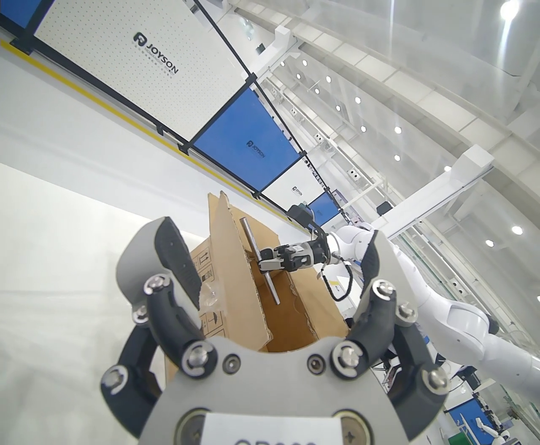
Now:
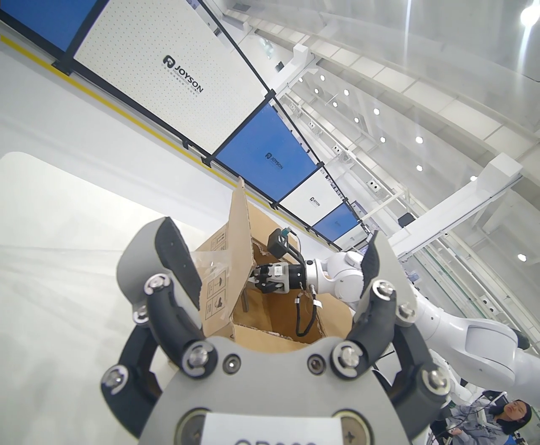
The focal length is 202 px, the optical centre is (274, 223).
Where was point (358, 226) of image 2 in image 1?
[339, 214]
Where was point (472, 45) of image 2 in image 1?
[453, 36]
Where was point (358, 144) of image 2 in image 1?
[340, 132]
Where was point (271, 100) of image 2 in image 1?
[252, 84]
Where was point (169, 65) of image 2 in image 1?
[141, 43]
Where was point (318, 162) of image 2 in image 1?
[300, 150]
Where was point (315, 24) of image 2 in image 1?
[298, 5]
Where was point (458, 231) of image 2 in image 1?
[431, 218]
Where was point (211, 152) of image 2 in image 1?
[188, 139]
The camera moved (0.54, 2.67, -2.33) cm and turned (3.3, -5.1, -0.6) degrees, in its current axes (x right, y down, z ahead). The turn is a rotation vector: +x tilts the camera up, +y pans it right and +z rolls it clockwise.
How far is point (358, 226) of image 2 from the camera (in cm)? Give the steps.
Match in image 1: (339, 214)
Lens distortion: small
Corrected for the turn = (339, 214) rotated by (-3.3, 5.1, 0.6) degrees = (359, 226)
Parallax in x = 359 - 358 = 1 px, too small to triangulate
Estimated depth ≈ 539.3 cm
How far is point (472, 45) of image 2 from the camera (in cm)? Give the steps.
Match in image 1: (453, 36)
Lens distortion: too large to triangulate
Estimated depth ≈ 449.8 cm
